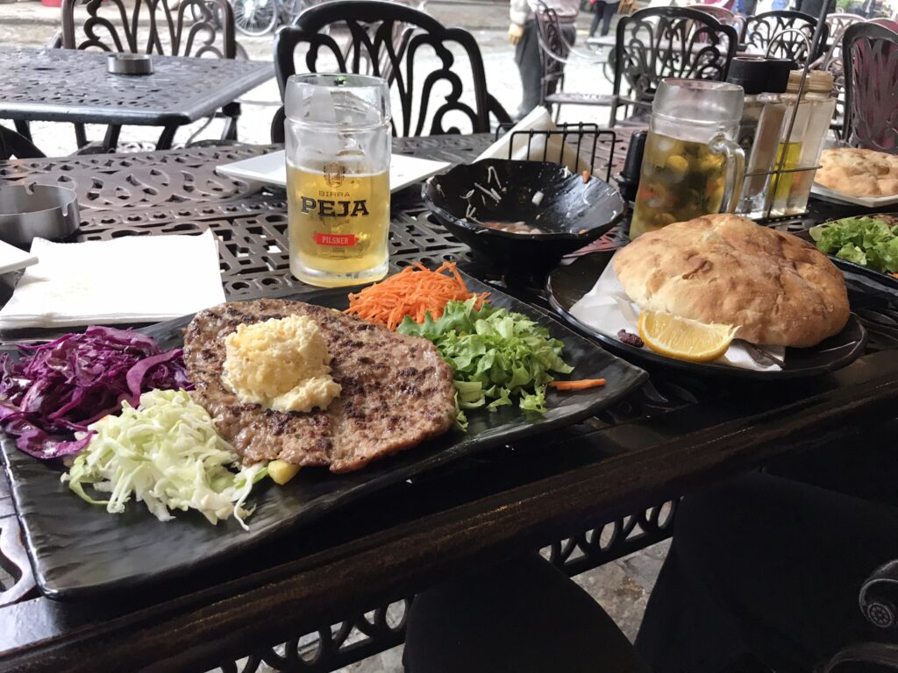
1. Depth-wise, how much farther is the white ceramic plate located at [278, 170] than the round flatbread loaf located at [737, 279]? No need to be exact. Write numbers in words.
thirty-two centimetres
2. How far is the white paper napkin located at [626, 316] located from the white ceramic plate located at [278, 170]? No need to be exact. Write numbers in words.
forty-six centimetres
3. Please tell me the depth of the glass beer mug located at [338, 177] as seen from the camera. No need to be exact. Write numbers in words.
seventy-nine centimetres
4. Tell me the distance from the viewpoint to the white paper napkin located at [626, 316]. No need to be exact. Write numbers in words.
seventy-four centimetres
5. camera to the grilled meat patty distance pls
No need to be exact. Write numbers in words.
sixty-one centimetres
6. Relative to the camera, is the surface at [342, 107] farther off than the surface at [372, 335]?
yep
